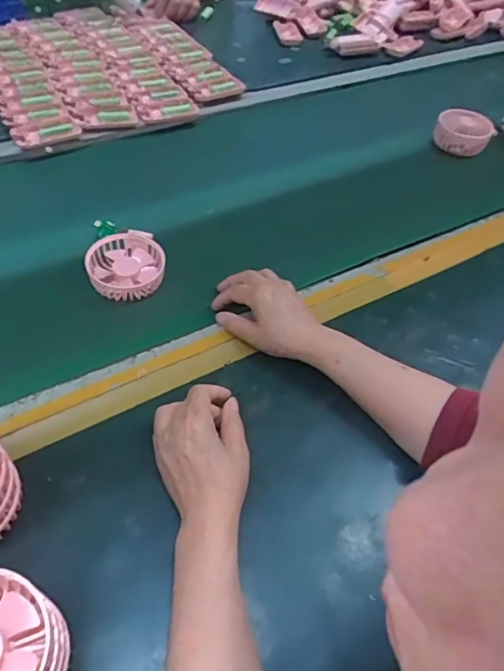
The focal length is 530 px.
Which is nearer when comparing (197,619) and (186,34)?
(197,619)

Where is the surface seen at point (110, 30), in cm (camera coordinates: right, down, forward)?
(-27.9, -59.9, 103.4)

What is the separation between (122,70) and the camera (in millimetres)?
936

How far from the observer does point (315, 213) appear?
0.795 m

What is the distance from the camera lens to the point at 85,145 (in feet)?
2.594

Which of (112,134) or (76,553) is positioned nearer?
(76,553)

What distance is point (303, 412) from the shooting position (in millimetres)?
539

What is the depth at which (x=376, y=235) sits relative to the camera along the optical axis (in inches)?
33.16

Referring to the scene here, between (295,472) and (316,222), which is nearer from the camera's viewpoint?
(295,472)

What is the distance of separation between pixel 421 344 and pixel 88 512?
1.313 ft

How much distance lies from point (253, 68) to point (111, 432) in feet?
2.641

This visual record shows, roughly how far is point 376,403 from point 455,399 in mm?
73

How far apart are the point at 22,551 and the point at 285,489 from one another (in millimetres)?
234

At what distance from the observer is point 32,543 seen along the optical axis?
44.1cm

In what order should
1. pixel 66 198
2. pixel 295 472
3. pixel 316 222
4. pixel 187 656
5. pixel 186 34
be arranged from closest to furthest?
pixel 187 656, pixel 295 472, pixel 66 198, pixel 316 222, pixel 186 34

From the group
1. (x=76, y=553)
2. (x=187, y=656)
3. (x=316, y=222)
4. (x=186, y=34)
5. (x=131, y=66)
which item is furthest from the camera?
(x=186, y=34)

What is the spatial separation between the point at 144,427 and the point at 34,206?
379mm

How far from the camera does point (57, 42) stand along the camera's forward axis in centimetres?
97.1

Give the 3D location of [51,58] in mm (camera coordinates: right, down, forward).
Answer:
(-357, -494, 935)

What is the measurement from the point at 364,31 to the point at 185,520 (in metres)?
1.080

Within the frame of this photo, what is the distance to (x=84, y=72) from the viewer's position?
91.6 cm

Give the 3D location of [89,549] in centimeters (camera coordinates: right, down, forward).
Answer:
(-14.0, 18.5, 45.0)

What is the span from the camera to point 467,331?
2.057ft
